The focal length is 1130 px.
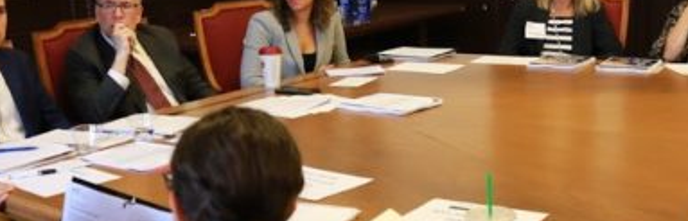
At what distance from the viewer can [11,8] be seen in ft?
16.4

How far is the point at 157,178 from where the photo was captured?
2.57 meters

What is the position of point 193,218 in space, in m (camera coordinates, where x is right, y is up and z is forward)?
(-0.20, -0.14, 1.53)

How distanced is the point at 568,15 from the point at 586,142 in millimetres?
1835

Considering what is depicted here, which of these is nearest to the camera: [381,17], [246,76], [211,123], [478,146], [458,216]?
[211,123]

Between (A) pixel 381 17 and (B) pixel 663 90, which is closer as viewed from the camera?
(B) pixel 663 90

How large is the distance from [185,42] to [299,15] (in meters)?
1.23

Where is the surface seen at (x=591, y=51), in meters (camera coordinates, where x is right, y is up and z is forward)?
(1.00, 0.24, 4.55)

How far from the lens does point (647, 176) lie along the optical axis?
242 centimetres

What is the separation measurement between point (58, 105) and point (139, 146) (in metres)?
1.04

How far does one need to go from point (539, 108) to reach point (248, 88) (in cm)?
102

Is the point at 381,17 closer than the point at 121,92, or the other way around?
the point at 121,92

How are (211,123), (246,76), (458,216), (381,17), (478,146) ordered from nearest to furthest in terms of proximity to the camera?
(211,123)
(458,216)
(478,146)
(246,76)
(381,17)

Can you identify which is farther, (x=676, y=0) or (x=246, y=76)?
(x=676, y=0)

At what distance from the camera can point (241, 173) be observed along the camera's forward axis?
1505 mm

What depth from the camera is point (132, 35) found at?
148 inches

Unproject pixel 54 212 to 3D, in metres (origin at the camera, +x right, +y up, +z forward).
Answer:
(-0.58, -0.21, 2.35)

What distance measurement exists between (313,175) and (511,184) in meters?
0.44

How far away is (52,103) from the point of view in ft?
11.9

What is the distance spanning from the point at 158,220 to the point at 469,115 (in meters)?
1.28

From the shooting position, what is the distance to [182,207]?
5.08 ft

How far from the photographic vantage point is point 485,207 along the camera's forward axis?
80.3 inches

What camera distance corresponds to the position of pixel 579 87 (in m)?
3.55
